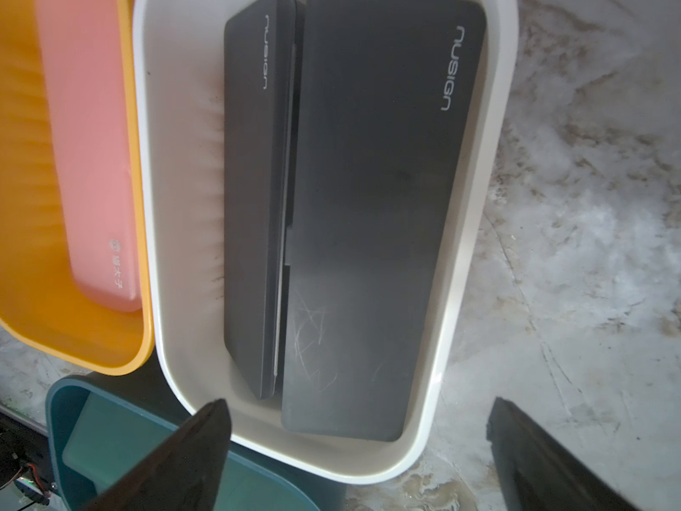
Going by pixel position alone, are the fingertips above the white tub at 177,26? nope
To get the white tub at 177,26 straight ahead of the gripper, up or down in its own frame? up
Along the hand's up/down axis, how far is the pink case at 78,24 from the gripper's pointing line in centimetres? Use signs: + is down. -12.8
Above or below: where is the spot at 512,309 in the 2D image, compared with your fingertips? above
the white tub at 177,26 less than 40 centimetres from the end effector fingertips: yep
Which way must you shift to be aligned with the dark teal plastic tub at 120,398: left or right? left
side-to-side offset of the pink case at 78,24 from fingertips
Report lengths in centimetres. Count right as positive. -18.4
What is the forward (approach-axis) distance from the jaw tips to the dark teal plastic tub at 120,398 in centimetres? 6.9
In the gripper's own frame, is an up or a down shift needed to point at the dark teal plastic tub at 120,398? down
